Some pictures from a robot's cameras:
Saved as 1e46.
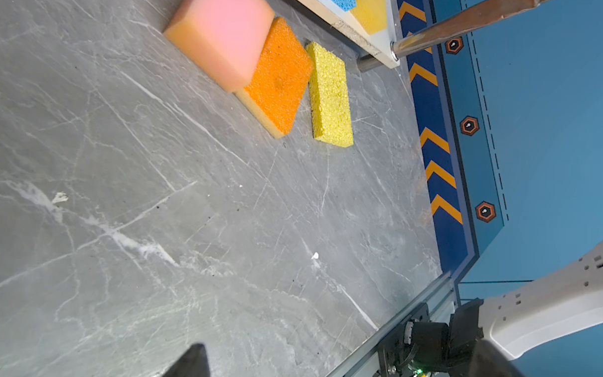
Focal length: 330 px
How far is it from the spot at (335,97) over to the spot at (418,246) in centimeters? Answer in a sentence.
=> My estimate is 36.1 centimeters.
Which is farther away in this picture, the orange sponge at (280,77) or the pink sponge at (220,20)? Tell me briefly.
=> The orange sponge, I'd say.
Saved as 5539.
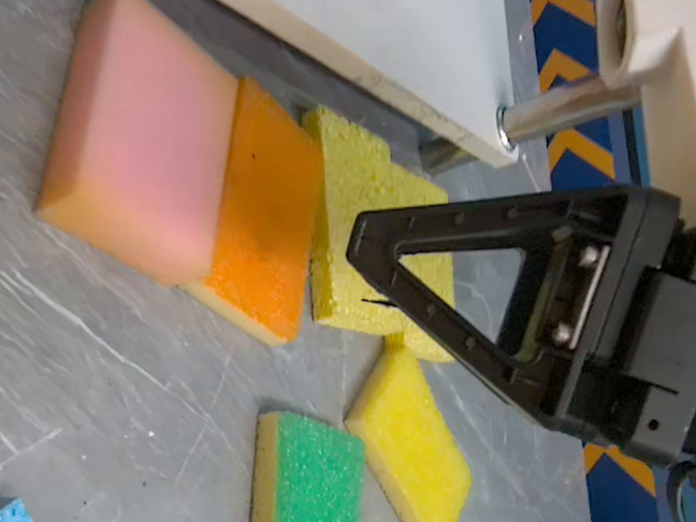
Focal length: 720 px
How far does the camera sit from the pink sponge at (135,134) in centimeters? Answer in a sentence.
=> The depth is 30.9 centimeters.
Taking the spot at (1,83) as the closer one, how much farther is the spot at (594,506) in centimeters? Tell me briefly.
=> Something like 49.3 centimeters.
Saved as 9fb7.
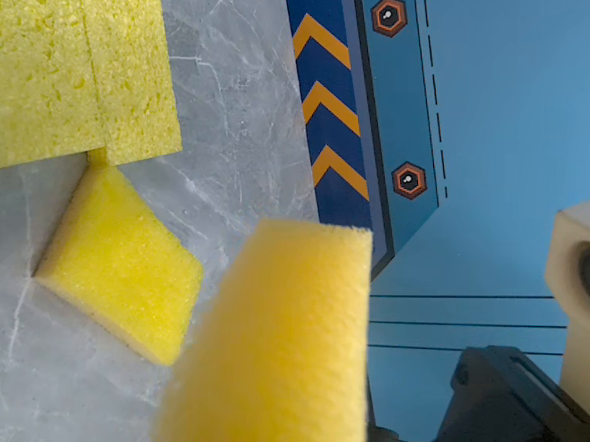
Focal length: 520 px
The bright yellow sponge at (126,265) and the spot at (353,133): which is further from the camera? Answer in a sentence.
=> The spot at (353,133) is further away.
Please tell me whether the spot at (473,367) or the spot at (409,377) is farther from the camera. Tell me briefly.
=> Farther: the spot at (409,377)
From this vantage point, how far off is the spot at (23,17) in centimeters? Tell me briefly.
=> Maybe 24.1 centimeters.
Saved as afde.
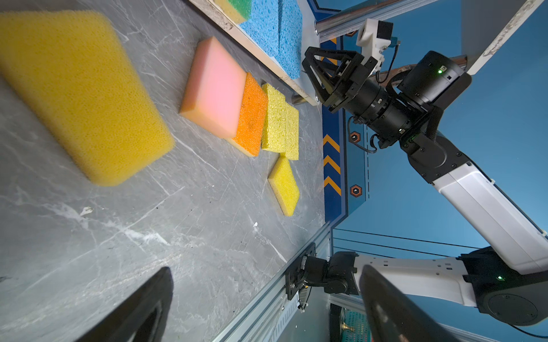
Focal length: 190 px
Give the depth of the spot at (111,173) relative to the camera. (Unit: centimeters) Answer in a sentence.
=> That's 15.2 centimeters.
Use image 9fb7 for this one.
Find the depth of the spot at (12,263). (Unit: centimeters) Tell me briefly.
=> About 25.6 centimeters.
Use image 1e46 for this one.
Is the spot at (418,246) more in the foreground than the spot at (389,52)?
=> No
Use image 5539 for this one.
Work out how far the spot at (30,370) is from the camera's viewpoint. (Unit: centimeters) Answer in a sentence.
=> It's about 27.6 centimeters away.
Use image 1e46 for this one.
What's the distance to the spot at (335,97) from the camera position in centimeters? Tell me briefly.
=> Estimated at 45.2 centimeters.
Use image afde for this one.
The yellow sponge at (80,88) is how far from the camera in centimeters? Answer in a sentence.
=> I'd estimate 13.7 centimeters.
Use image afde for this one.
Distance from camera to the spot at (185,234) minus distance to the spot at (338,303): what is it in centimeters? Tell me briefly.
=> Estimated -55.8 centimeters.
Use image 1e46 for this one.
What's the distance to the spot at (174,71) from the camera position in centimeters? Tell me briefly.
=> 28.6 centimeters, roughly.
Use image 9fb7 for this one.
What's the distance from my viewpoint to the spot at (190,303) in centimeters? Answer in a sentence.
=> The camera is 36.1 centimeters from the spot at (190,303).
